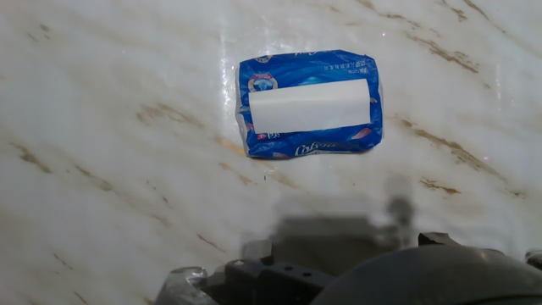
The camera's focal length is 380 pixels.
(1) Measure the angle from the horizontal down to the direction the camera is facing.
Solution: 89 degrees
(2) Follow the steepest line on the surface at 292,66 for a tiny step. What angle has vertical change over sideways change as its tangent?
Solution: 26 degrees
